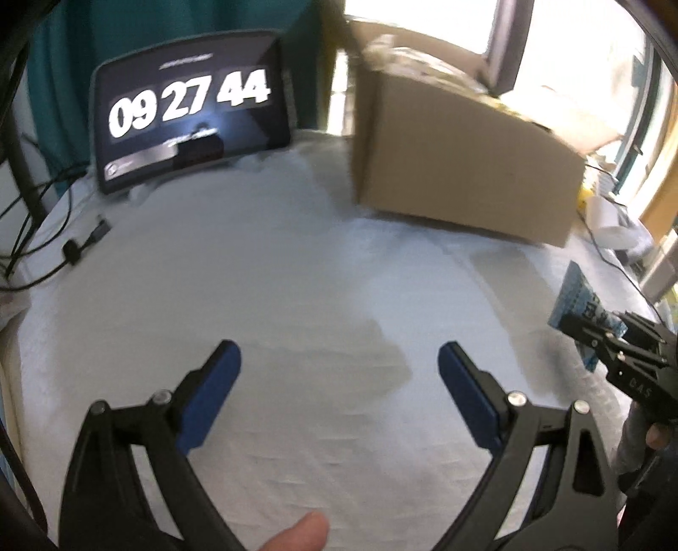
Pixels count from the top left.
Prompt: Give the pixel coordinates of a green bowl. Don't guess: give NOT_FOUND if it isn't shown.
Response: NOT_FOUND

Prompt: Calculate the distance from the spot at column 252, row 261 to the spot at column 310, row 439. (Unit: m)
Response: 0.128 m

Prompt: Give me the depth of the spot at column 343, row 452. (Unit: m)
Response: 0.113 m

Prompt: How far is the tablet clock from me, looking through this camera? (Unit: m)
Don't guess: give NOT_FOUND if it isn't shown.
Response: 0.215 m

